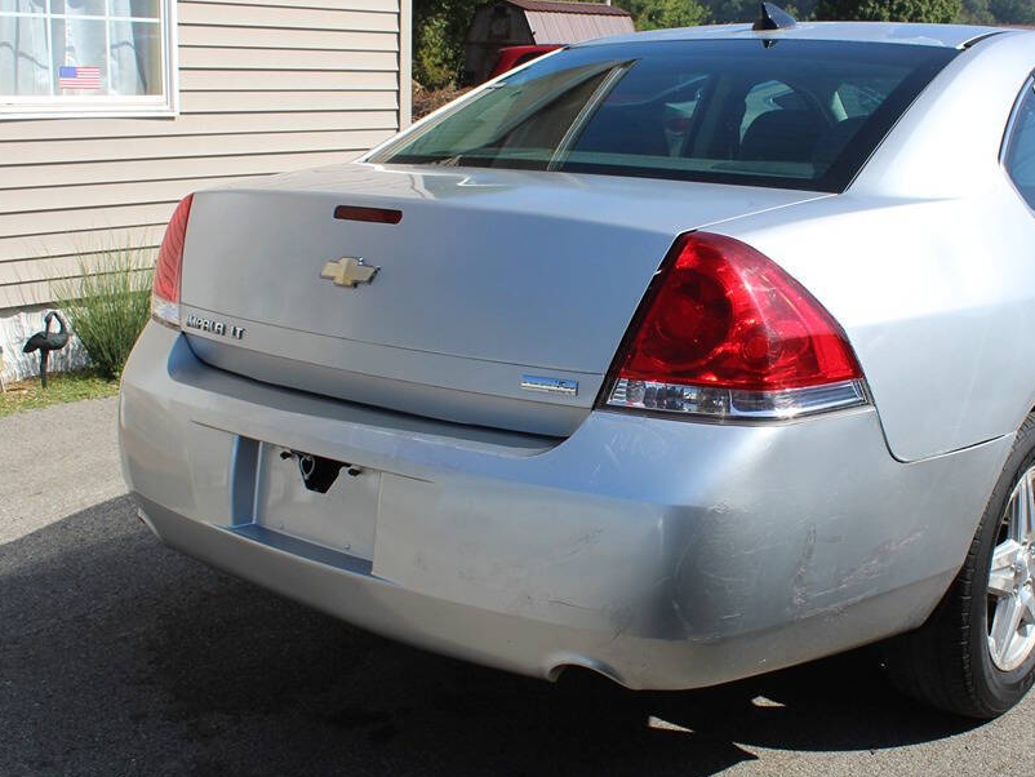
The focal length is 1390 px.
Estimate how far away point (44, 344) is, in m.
6.492
